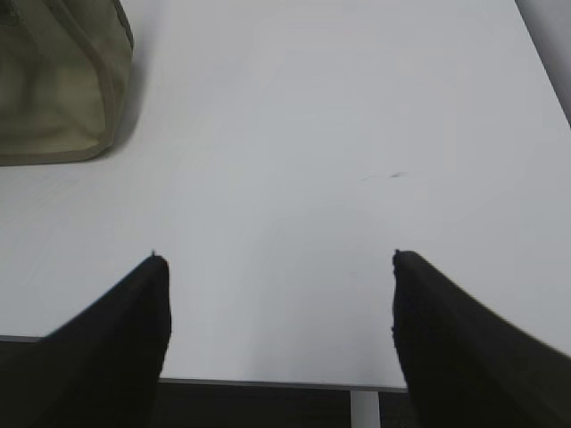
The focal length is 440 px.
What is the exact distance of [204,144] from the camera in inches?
16.41

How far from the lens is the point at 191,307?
330 mm

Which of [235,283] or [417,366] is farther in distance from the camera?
[235,283]

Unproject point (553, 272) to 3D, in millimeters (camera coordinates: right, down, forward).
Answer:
(207, 58, 343)

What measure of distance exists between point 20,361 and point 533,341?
8.8cm

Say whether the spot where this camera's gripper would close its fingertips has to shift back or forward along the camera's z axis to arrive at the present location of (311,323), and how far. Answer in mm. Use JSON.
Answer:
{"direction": "forward", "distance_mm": 201}

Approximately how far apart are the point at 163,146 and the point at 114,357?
0.351 metres

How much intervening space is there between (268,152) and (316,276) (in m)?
0.132

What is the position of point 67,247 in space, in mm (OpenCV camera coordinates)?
(-178, 40, 358)

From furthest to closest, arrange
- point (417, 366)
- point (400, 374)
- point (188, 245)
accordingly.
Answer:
point (188, 245) → point (400, 374) → point (417, 366)

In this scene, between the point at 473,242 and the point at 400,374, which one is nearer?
the point at 400,374

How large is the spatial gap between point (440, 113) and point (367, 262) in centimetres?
18.4

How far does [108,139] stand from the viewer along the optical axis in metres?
0.397

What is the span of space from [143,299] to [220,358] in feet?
0.759

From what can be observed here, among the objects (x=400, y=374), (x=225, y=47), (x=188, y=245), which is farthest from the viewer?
(x=225, y=47)

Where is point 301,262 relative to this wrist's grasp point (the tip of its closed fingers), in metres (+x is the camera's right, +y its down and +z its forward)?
(0.012, 0.026, 0.228)

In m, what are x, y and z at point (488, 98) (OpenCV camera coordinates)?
(0.204, -0.101, 0.447)

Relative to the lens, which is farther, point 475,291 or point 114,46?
point 114,46

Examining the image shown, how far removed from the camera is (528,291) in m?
0.335

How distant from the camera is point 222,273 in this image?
0.344 meters

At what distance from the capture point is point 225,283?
0.340 m

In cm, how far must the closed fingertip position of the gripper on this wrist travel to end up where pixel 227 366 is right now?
21.1

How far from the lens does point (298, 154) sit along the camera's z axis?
1.344ft

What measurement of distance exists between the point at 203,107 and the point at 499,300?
12.46 inches

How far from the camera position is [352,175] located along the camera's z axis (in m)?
0.397

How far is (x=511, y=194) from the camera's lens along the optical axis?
1.258 ft

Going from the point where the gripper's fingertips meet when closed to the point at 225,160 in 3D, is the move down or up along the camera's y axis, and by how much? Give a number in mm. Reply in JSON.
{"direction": "up", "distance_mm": 61}
